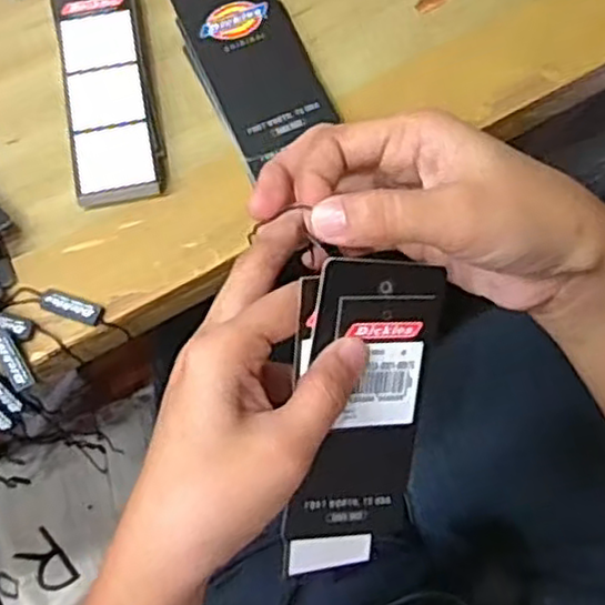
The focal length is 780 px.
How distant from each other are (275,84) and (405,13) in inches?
3.34

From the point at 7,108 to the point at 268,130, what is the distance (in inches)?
5.25

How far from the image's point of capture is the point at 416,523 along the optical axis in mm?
534

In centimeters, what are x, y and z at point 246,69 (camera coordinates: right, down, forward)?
(-2.7, -11.5, 38.8)

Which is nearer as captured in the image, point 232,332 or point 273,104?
point 232,332

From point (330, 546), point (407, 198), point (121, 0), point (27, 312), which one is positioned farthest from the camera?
point (121, 0)

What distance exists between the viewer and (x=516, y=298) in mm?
286

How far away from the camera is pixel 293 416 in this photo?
0.249 metres

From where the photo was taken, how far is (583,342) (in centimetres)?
29.5

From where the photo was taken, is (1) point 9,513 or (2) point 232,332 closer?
(2) point 232,332

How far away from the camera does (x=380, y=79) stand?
1.295 ft

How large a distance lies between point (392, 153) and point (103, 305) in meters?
0.154

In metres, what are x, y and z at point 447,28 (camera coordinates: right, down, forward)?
(0.075, -0.142, 0.405)

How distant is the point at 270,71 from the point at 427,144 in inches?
5.73

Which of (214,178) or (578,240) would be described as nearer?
(578,240)

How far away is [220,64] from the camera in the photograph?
38.9 centimetres

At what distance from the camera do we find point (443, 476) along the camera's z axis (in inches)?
20.46

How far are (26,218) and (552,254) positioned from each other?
243 mm

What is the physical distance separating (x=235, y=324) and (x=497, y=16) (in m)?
0.250

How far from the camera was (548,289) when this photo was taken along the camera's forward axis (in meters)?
0.277

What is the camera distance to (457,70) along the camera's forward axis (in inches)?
15.52

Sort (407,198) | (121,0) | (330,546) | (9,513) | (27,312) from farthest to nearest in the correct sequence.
(9,513), (121,0), (27,312), (330,546), (407,198)

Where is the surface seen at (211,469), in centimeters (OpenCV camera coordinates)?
(-2.8, 5.1, 23.8)
